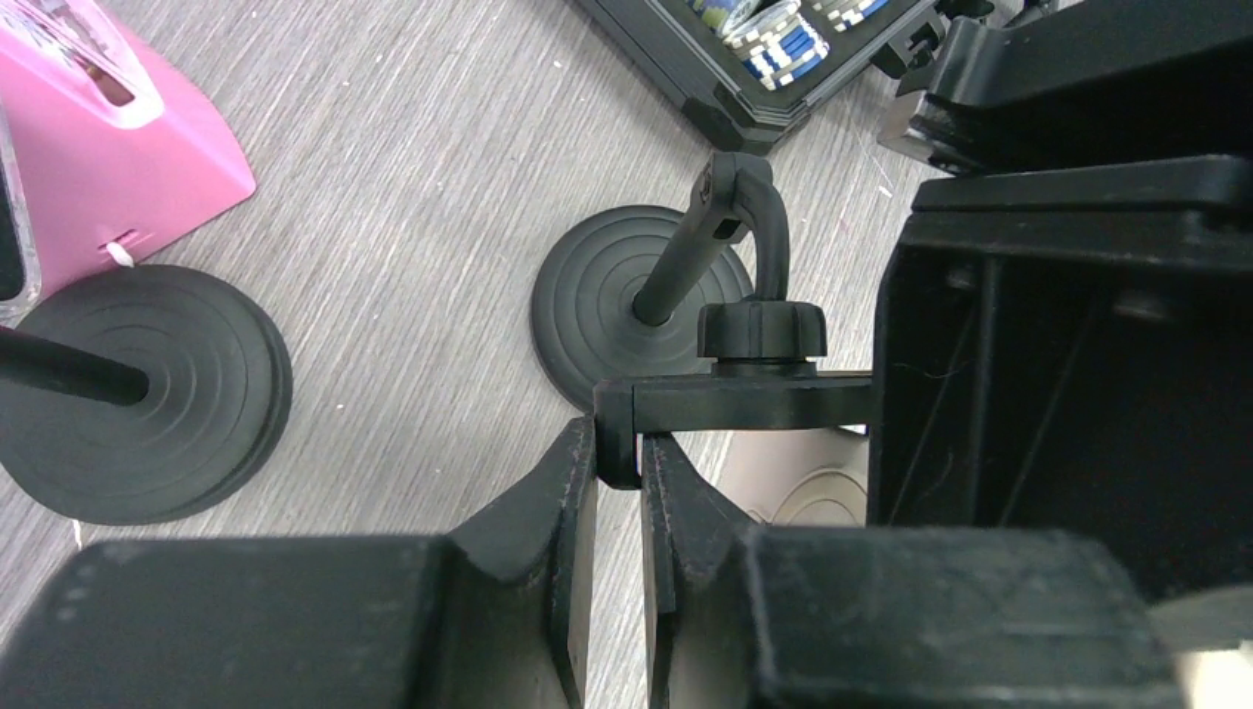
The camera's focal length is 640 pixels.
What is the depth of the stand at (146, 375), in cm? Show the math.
True size ≈ 10.9 cm
Endpoints: (146, 266), (146, 522)
Apparent size = 522 - 266 = 256 px
Distance = focal length × true size / apparent size = 640 × 10.9 / 256 = 27.2 cm
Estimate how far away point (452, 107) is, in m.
0.328
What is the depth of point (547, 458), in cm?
11.7
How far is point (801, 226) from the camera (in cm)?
34.7
